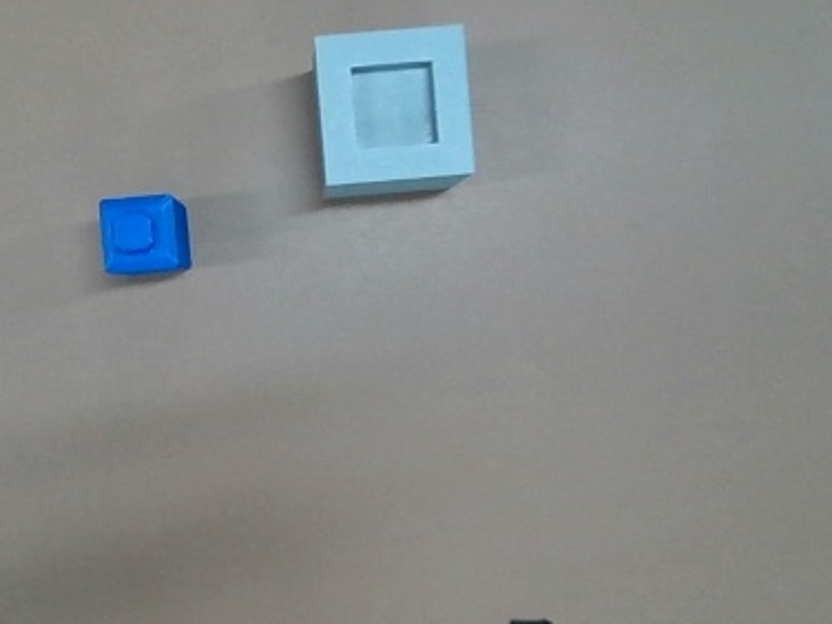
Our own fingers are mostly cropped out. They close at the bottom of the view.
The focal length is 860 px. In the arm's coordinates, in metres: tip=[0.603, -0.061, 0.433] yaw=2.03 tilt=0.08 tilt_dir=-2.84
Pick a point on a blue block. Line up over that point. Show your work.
Blue block: at (144, 235)
Where the gripper would land: (300, 371)
Offset right in the picture ≈ -0.091 m
Offset up in the picture ≈ 0.092 m
Picture right, in the arm's axes = (cos(yaw), sin(yaw)) = (cos(2.03), sin(2.03)) = (-0.443, 0.896)
Picture up, in the arm's axes = (-sin(yaw), cos(yaw)) = (-0.896, -0.443)
Move = offset right * picture right + offset up * picture up = -0.091 * (-0.443, 0.896) + 0.092 * (-0.896, -0.443) = (-0.042, -0.122) m
Target = tip + move = (0.603, -0.061) + (-0.042, -0.122) = (0.561, -0.183) m
Length of the move = sqrt((-0.042)^2 + (-0.122)^2) = 0.129 m
Lined up already (within 0.02 m)? 0.129 >= 0.02, so no
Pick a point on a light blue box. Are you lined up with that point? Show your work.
Light blue box: at (392, 111)
Where the gripper would land: (300, 371)
Offset right in the picture ≈ 0.061 m
Offset up in the picture ≈ 0.163 m
Picture right, in the arm's axes = (cos(yaw), sin(yaw)) = (cos(2.03), sin(2.03)) = (-0.443, 0.896)
Picture up, in the arm's axes = (-sin(yaw), cos(yaw)) = (-0.896, -0.443)
Move = offset right * picture right + offset up * picture up = 0.061 * (-0.443, 0.896) + 0.163 * (-0.896, -0.443) = (-0.173, -0.018) m
Target = tip + move = (0.603, -0.061) + (-0.173, -0.018) = (0.430, -0.079) m
Length of the move = sqrt((-0.173)^2 + (-0.018)^2) = 0.174 m
Lined up (within 0.02 m)? 0.174 >= 0.02, so no
